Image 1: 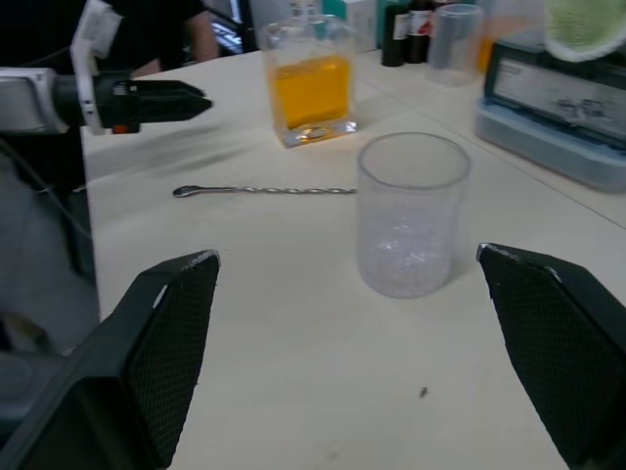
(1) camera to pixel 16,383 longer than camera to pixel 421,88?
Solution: No
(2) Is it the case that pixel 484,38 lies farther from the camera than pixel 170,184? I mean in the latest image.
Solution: Yes
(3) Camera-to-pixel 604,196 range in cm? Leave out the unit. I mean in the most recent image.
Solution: 34.2
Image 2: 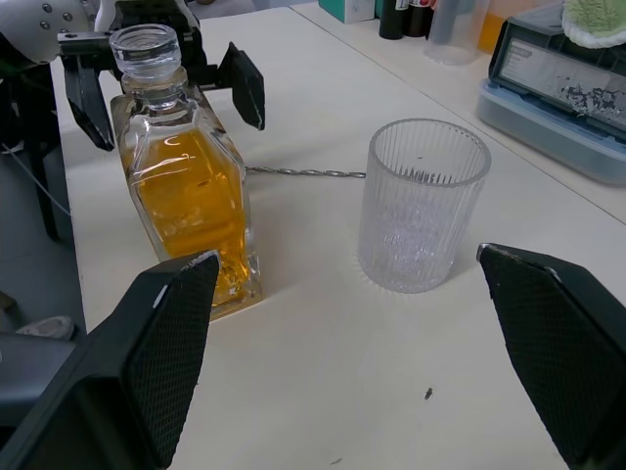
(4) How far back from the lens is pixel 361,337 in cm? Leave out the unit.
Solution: 24.0
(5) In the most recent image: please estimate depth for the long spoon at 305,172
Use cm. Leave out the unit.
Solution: 35.0
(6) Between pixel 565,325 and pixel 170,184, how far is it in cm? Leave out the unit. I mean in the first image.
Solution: 38.2
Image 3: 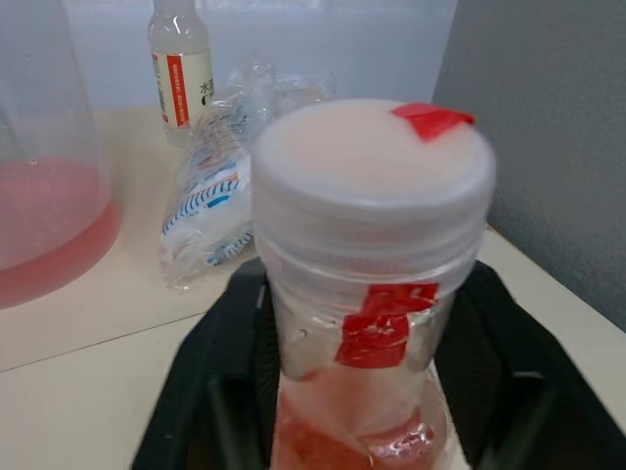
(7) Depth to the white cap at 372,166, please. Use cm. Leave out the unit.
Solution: 5.8
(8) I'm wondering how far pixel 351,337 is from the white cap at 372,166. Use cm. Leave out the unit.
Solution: 2.9
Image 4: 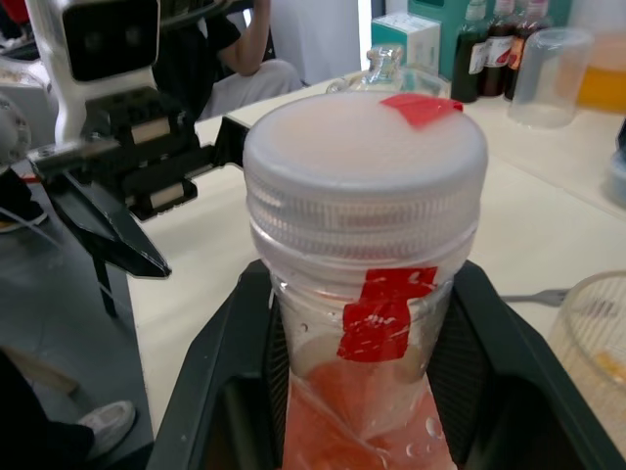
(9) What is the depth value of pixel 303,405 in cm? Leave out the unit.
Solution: 8.4
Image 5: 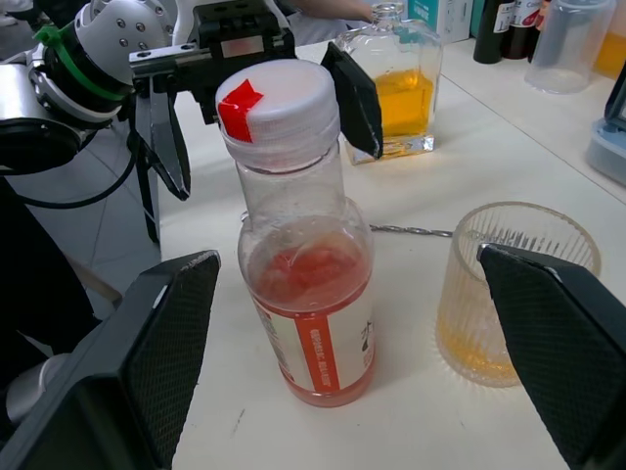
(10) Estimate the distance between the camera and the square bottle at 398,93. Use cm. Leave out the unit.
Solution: 35.8
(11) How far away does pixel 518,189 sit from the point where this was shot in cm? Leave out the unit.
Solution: 35.5
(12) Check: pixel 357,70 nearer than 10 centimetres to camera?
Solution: No
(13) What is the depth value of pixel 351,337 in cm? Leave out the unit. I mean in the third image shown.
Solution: 6.5
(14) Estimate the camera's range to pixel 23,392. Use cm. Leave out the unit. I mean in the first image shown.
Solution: 39.1
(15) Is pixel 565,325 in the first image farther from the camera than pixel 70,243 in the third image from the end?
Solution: No
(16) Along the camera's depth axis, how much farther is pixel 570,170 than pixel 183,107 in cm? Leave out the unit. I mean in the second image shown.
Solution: 17.6
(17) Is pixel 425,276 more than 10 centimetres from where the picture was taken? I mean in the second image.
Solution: Yes
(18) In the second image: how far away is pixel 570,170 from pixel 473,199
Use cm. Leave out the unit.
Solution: 21.4
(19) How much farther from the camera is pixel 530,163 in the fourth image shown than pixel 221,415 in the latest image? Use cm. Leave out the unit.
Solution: 16.5
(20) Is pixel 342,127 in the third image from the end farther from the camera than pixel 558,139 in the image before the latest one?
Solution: No
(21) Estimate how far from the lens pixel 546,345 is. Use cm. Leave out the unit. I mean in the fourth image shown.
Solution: 6.1
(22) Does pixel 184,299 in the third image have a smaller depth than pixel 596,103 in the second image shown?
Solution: Yes
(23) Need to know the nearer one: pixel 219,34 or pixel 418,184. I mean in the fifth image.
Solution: pixel 219,34
